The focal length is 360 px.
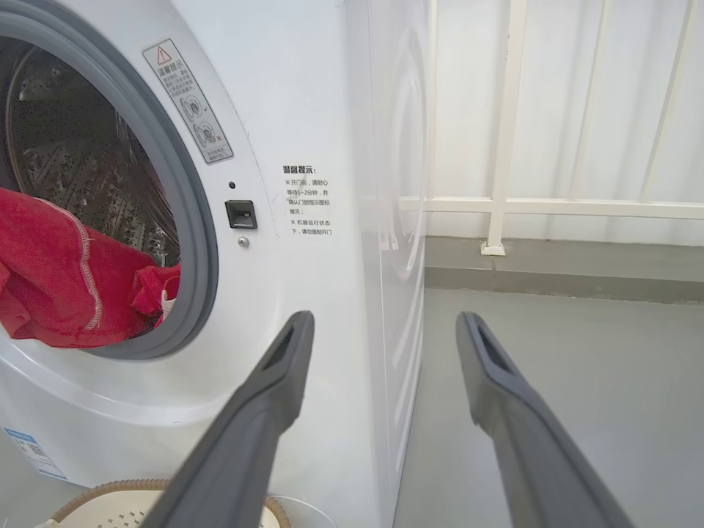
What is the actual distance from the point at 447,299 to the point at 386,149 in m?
0.74

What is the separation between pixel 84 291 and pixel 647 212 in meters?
1.15

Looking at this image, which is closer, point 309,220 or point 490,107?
point 309,220

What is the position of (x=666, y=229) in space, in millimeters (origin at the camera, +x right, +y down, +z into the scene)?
(905, -101, 962)

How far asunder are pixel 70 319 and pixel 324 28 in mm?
298

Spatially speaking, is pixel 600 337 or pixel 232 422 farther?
pixel 600 337

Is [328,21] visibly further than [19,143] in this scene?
No

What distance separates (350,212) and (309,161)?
3.9 centimetres

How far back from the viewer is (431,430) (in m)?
0.60

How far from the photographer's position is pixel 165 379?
0.38 meters

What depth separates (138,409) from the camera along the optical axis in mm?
409

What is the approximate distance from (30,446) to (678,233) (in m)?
1.52

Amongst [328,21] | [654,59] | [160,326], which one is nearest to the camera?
[328,21]

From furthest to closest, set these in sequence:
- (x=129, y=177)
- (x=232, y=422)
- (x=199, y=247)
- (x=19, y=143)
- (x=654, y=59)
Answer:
(x=654, y=59), (x=129, y=177), (x=19, y=143), (x=199, y=247), (x=232, y=422)

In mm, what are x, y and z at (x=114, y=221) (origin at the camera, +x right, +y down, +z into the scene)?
(-395, -72, 608)

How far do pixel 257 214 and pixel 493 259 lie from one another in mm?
885

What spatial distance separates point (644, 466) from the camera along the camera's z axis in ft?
1.64

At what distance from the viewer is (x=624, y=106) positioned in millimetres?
833

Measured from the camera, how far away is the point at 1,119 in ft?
1.22

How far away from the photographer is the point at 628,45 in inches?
30.61

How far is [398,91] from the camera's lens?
300 mm

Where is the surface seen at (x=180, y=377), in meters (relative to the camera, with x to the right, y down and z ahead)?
(-0.176, 0.116, 0.374)

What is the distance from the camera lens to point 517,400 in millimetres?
67
